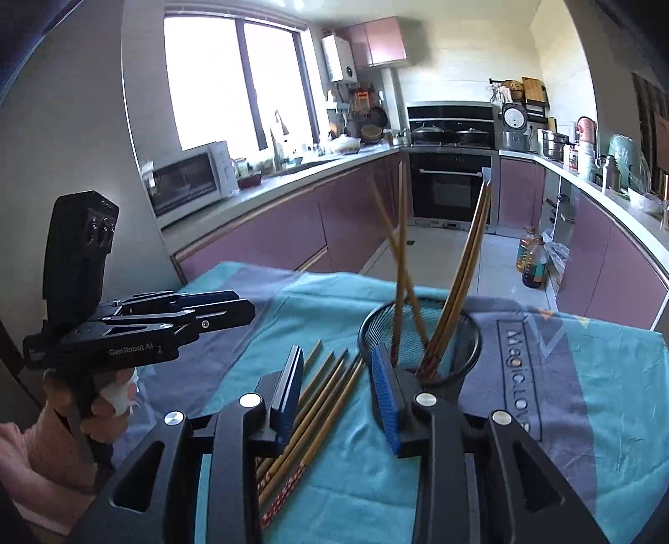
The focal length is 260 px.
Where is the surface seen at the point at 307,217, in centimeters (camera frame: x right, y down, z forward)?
(-13.0, -33.2, 114.8)

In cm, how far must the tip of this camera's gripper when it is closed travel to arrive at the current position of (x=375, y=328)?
7.8

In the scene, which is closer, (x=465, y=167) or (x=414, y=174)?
(x=465, y=167)

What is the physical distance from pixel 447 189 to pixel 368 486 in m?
2.416

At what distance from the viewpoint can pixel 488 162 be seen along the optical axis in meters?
1.720

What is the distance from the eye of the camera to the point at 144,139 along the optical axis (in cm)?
83.3

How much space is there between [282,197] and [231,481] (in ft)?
3.459

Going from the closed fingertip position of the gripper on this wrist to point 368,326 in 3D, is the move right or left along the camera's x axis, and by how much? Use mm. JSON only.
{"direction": "right", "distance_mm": 24}

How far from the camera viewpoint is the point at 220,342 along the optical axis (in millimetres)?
348

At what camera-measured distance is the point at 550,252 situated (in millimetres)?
1166

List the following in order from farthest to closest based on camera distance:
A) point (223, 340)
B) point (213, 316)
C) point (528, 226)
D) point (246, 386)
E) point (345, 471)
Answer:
point (528, 226) > point (223, 340) > point (246, 386) > point (345, 471) > point (213, 316)

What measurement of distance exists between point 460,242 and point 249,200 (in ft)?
6.025

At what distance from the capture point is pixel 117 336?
0.306 ft

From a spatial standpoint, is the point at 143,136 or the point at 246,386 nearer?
the point at 246,386

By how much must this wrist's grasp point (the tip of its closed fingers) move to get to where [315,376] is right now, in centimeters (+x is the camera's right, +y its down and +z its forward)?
(-2.4, 5.9, 14.0)

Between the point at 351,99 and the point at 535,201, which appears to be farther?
the point at 351,99

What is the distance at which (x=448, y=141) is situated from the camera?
1.914m

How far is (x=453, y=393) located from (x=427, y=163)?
2.348 metres

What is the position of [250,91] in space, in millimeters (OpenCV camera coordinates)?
(-621, -1439, 1379)

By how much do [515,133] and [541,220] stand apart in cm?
83.8

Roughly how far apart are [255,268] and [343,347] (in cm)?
32.1

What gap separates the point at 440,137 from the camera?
1934 mm

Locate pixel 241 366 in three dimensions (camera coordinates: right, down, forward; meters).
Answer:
(-0.122, 0.099, 0.304)

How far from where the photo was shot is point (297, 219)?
108.4cm

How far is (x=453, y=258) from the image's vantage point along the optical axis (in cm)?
183.8

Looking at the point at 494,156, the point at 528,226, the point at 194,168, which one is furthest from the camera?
the point at 528,226

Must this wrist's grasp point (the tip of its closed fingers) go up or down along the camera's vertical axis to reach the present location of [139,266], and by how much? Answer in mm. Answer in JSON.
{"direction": "up", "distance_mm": 90}
